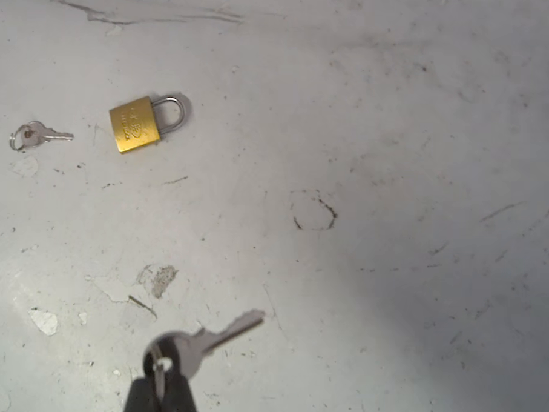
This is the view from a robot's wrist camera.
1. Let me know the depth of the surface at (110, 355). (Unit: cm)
I'd estimate 21.0 cm.
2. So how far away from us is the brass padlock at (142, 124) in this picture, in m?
0.210 m from the camera.
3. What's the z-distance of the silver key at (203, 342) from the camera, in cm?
About 21.1 cm.
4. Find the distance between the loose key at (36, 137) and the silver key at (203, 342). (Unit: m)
Just about 0.145 m.
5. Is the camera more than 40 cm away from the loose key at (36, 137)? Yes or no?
no
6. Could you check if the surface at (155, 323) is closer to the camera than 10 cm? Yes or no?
no
